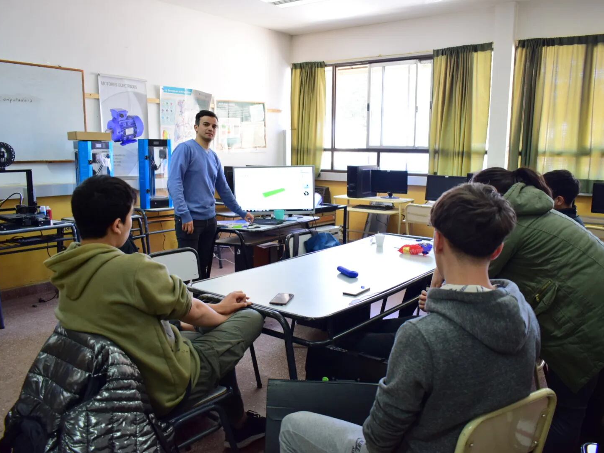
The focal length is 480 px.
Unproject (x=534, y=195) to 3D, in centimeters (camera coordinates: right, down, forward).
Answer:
(79, -11, 163)

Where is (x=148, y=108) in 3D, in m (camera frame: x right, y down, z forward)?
(-1.66, -1.28, 5.24)

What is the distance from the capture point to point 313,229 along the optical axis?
13.6 ft

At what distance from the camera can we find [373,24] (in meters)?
6.40

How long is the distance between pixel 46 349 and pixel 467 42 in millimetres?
5704

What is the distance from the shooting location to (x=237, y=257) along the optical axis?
4095 millimetres

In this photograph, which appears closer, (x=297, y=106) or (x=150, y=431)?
(x=150, y=431)

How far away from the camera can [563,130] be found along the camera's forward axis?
5181 mm

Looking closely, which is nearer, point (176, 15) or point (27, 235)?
point (27, 235)

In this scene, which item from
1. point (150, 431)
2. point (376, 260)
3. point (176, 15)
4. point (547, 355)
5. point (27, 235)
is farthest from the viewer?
point (176, 15)

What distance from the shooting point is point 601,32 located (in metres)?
4.94

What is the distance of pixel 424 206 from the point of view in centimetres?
515

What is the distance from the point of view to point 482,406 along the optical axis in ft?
3.29

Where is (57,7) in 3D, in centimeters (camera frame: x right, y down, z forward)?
(-221, -198, 438)

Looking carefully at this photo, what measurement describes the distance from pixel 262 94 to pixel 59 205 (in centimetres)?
317

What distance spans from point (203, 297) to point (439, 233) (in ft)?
4.26

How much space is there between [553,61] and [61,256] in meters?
5.41

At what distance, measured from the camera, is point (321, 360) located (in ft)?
6.85

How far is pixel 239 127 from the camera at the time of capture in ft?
20.8

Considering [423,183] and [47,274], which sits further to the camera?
[423,183]

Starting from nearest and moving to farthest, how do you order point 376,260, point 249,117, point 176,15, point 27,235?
1. point 376,260
2. point 27,235
3. point 176,15
4. point 249,117

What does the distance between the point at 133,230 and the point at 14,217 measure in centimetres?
141

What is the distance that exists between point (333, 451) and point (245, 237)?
2.80m
